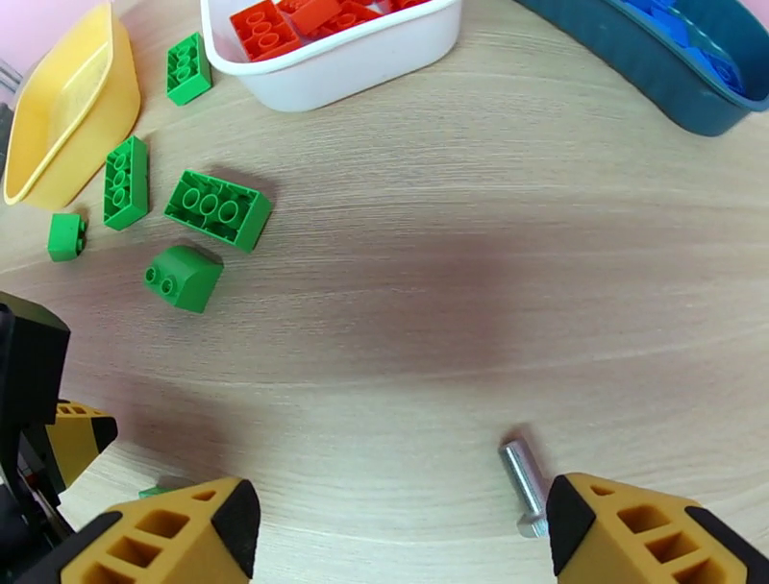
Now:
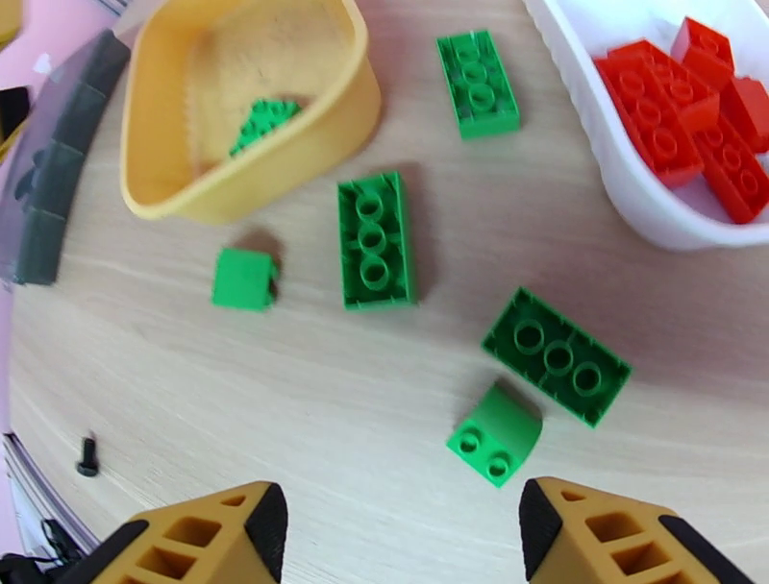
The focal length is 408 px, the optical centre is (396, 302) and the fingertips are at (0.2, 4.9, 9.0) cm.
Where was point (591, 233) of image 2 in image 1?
[253, 127]
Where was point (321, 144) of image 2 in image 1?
[95, 134]
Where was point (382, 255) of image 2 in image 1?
[124, 186]
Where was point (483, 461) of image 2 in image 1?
[157, 283]
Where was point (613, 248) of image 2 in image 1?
[268, 130]
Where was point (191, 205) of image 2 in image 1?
[33, 189]
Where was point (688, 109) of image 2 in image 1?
[297, 11]
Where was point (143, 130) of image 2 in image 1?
[18, 159]
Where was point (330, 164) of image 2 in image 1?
[108, 148]
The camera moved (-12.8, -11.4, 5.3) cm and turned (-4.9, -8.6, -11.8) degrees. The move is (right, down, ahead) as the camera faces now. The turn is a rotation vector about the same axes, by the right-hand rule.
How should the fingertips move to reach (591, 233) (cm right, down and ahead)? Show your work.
Same point in image 1: (253, 127)
Lens distortion: too large to triangulate
Estimated depth ≈ 18.0 cm
Right of the camera ≈ 9.6 cm
Down from the camera ≈ -3.4 cm
Offset = (right, down, depth) − fingertips = (9.6, -3.4, 18.0) − (0.2, 4.9, 9.0) = (9.4, -8.3, 9.0) cm
Would closing now pinch that exact spot? no
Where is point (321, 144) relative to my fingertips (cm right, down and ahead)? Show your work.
Same point in image 1: (95, 134)
Lens distortion: too large to triangulate
Estimated depth ≈ 18.1 cm
Right of the camera ≈ -3.6 cm
Down from the camera ≈ -7.6 cm
Offset = (right, down, depth) − fingertips = (-3.6, -7.6, 18.1) − (0.2, 4.9, 9.0) = (-3.8, -12.5, 9.1) cm
Would closing now pinch that exact spot? no
